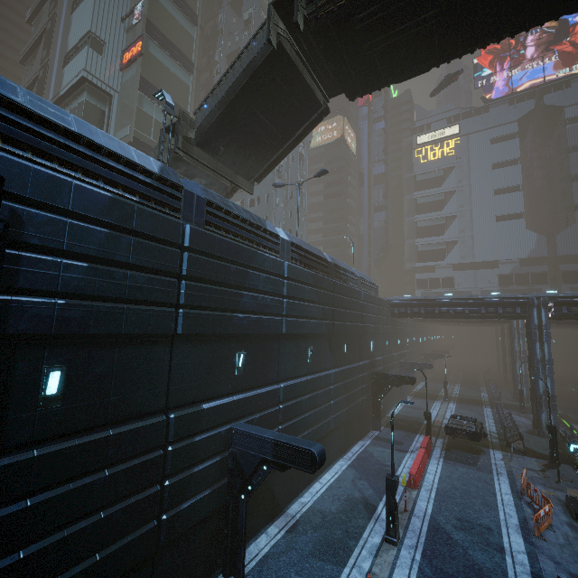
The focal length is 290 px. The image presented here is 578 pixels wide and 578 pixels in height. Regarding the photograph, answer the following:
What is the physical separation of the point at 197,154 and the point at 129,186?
7.12 m

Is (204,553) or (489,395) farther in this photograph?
(489,395)

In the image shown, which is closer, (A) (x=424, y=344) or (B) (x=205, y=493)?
(B) (x=205, y=493)

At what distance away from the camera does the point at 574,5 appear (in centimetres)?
1016

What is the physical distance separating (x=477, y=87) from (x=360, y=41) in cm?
7854

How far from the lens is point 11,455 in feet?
18.9

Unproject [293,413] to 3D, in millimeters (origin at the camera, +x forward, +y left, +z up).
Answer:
(14516, -249, -6237)

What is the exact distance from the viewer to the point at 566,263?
57469 mm

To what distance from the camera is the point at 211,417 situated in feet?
32.8

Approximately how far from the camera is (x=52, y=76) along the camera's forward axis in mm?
29125

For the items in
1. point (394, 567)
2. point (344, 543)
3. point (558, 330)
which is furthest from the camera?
point (558, 330)

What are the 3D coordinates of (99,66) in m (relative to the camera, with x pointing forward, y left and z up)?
(26.02, 17.03, 20.04)

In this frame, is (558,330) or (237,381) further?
(558,330)

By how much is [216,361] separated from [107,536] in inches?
204

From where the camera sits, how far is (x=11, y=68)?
63.6m

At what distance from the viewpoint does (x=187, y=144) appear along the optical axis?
13906 millimetres

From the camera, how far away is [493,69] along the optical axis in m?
65.9

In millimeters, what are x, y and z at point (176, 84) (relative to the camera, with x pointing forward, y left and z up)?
(29828, 11605, 21113)

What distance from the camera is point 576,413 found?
37156 millimetres

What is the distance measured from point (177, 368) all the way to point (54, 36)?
137ft

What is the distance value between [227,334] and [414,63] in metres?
14.0

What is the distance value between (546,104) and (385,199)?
35567 mm

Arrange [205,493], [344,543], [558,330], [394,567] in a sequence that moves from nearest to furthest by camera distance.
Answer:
1. [205,493]
2. [394,567]
3. [344,543]
4. [558,330]
